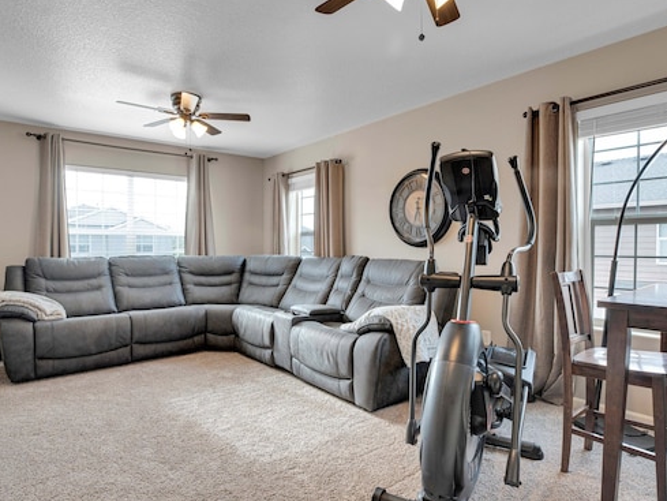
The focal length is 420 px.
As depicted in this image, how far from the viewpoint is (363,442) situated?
233 centimetres

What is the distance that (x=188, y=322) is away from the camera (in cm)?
423

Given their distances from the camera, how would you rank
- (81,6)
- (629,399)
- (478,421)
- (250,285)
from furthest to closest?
(250,285)
(629,399)
(81,6)
(478,421)

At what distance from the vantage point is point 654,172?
8.83 ft

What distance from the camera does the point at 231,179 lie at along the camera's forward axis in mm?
5846

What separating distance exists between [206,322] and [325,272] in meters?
1.35

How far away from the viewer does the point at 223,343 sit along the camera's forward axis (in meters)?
4.36

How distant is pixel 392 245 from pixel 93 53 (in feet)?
9.44

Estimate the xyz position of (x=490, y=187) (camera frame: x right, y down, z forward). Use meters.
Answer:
(0.65, -0.26, 1.76)

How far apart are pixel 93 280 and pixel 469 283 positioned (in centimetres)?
397

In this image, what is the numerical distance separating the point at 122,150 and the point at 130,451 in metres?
3.85

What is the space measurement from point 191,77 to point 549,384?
3.41 meters

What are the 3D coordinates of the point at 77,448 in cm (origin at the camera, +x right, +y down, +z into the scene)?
(-138, 106, 224)

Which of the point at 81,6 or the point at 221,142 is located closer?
the point at 81,6

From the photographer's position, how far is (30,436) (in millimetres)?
2375

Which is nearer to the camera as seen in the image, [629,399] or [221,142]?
[629,399]

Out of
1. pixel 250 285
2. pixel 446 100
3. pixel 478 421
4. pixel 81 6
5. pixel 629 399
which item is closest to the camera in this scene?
pixel 478 421

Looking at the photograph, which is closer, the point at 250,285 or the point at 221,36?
the point at 221,36

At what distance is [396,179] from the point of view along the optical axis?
4.14 metres

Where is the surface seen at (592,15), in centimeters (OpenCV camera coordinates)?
(145, -131, 238)

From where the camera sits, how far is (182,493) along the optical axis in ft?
6.04

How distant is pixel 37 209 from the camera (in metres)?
4.45

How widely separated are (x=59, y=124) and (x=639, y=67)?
202 inches
